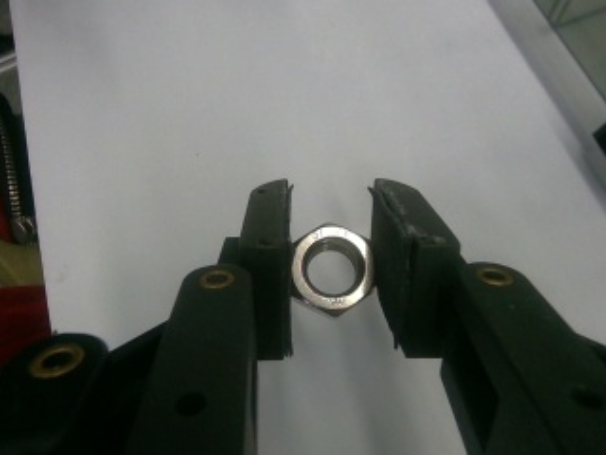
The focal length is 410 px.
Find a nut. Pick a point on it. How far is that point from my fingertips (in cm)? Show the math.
Where the fingertips would meet: pixel (334, 251), depth ≈ 11.2 cm
Nut: pixel (328, 237), depth ≈ 9.1 cm
Forward = object depth − fingertip depth = 9.1 − 11.2 = -2.1 cm
Right of the fingertips ≈ -0.3 cm
Down from the fingertips ≈ -0.4 cm
Total distance = √(forward² + right² + down²) = √((-2.1)² + (-0.3)² + (-0.4)²) = 2.2 cm
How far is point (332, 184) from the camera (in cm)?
14.4
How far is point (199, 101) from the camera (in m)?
0.164
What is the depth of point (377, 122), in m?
0.149
